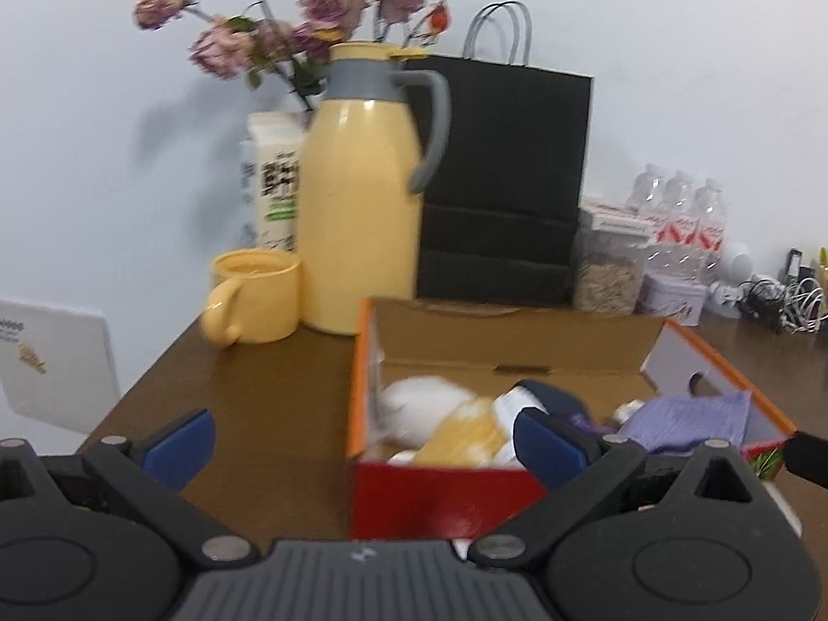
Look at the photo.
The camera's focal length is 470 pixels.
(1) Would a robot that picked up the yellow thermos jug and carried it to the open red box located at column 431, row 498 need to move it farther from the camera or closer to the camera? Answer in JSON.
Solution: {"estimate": "closer"}
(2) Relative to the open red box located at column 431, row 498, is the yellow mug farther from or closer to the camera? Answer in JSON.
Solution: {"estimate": "farther"}
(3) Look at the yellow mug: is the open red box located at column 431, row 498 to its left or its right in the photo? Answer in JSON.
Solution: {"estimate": "right"}
